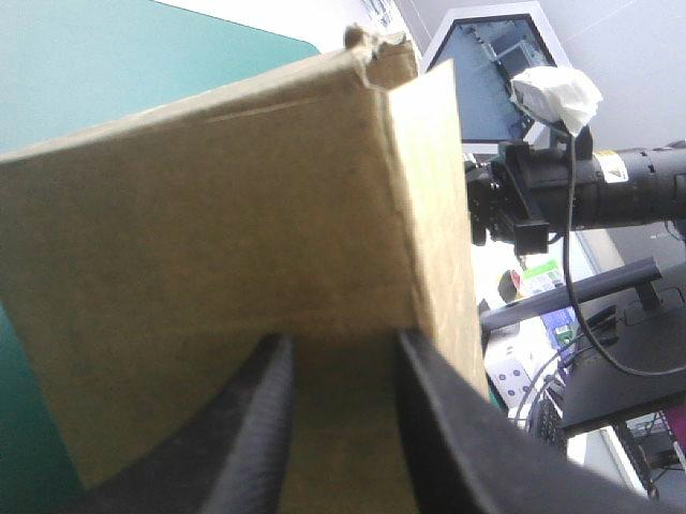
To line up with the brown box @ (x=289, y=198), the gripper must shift left.
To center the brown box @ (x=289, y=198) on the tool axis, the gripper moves 12 mm to the left and 39 mm up.
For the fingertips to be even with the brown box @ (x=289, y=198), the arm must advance 5 mm.
